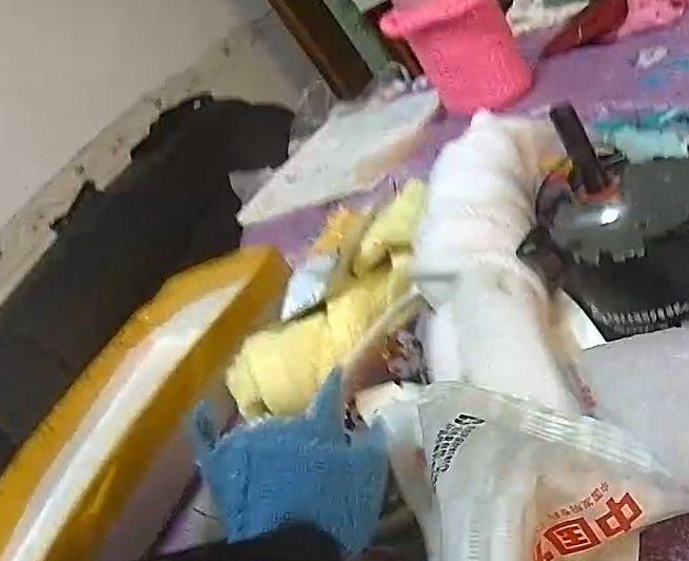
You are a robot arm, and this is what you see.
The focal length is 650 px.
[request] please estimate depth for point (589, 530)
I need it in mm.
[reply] Roughly 119 mm.
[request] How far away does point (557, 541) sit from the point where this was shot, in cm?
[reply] It's 11.6 cm away.
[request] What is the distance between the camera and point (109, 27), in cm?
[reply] Roughly 174.7 cm.
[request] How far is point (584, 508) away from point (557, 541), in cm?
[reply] Somewhere around 1.0 cm.
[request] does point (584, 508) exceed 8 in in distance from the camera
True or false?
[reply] false
